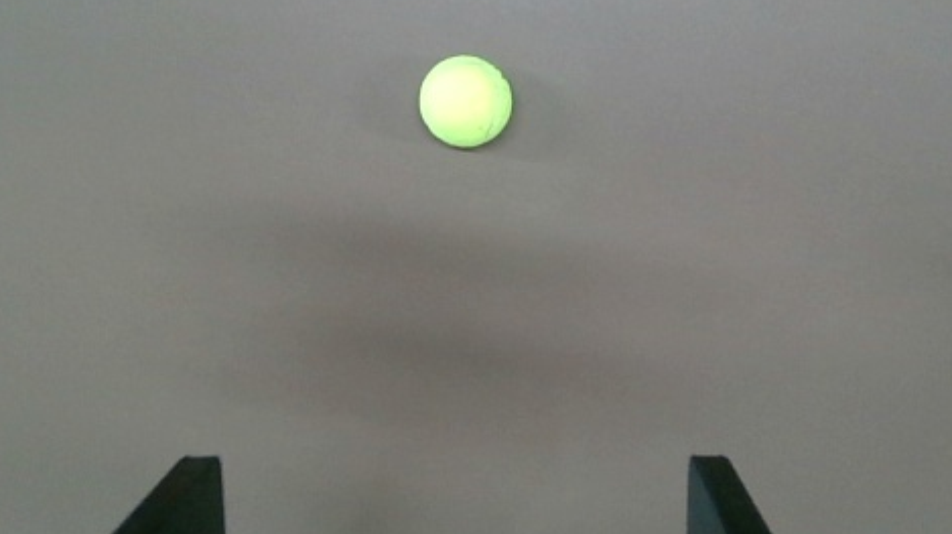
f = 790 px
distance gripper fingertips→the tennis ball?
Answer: 0.41 m
